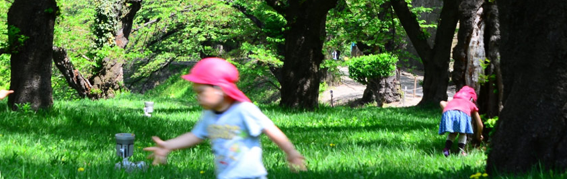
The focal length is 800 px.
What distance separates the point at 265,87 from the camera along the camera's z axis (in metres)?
43.3

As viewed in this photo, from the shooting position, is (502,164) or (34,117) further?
(34,117)

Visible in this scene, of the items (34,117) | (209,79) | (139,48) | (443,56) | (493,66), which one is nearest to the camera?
(209,79)

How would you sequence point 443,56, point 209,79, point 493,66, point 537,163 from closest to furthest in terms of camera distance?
point 209,79, point 537,163, point 493,66, point 443,56

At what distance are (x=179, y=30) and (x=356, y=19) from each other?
9.52 m

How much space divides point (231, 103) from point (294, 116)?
40.6ft

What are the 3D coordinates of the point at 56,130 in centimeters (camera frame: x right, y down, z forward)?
(-333, 60, 1153)

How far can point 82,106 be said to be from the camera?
60.2 feet

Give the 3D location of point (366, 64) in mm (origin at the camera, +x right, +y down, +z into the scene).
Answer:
(2813, -853, 27919)

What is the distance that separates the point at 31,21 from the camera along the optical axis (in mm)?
13631

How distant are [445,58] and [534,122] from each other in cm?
1782

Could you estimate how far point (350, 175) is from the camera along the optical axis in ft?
24.8

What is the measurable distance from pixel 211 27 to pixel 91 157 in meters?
25.1

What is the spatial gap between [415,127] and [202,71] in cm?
1175

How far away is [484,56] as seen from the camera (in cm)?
1087

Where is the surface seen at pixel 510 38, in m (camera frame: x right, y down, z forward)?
(1.98, -0.46, 7.32)

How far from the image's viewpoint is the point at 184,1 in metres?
33.9

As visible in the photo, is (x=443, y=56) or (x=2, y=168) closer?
(x=2, y=168)

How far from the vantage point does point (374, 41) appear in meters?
29.2

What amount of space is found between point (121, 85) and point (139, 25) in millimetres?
5668

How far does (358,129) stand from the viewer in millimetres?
14591

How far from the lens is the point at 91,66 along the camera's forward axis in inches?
1117

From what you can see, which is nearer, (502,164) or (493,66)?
(502,164)
